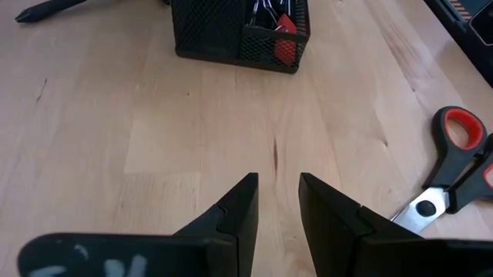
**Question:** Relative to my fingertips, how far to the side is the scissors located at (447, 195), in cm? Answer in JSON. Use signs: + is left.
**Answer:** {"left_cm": -12.1}

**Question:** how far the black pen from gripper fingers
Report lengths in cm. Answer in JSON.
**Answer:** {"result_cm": 24.9}

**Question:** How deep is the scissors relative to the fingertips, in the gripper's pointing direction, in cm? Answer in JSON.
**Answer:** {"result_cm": 4.5}

